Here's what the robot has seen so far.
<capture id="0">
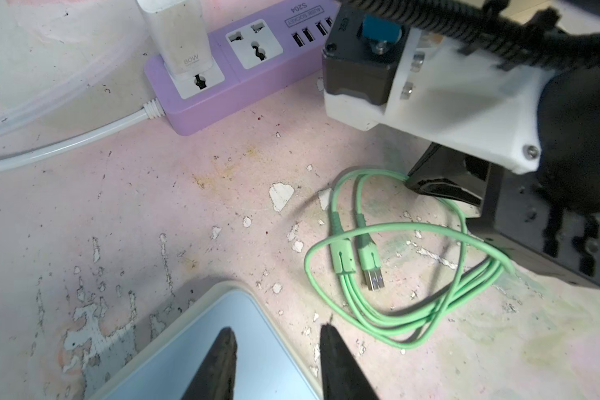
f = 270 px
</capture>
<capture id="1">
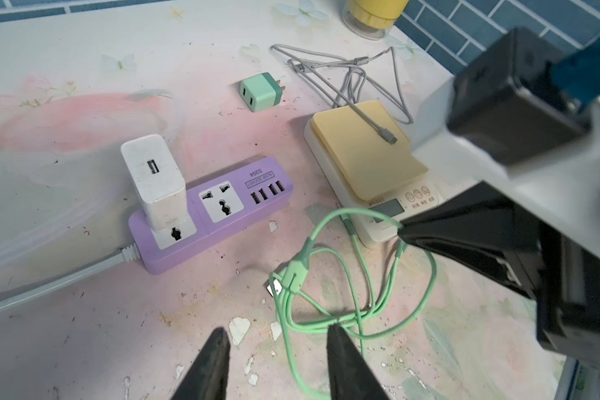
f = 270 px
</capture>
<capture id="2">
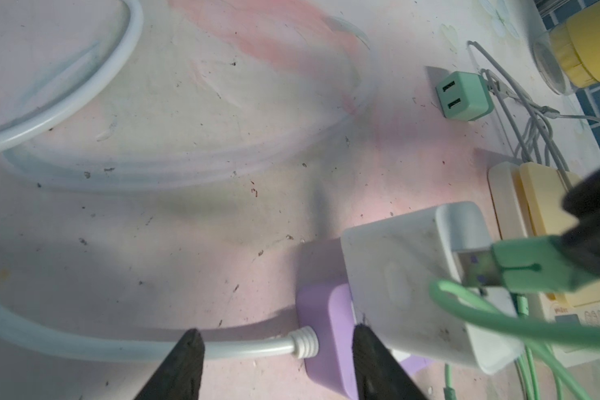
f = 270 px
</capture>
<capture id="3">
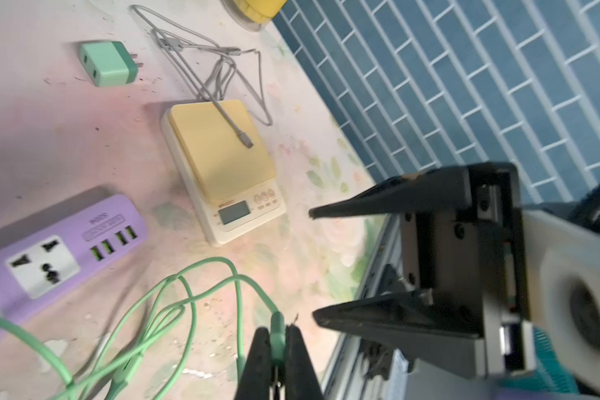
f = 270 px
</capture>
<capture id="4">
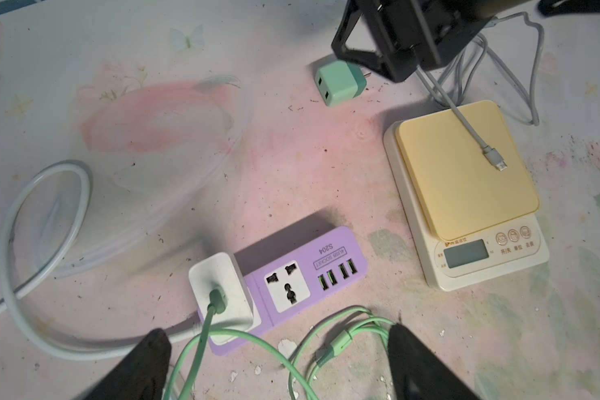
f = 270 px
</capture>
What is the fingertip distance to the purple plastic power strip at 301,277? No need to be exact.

16cm

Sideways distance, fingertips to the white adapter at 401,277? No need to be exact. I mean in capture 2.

Right 5cm

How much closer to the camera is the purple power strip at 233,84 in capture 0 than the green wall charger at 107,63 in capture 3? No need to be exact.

11cm

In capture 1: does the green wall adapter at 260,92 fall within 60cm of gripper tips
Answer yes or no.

Yes

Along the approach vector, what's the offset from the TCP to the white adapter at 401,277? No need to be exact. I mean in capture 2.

2cm

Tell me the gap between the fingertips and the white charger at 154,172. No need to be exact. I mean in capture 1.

15cm

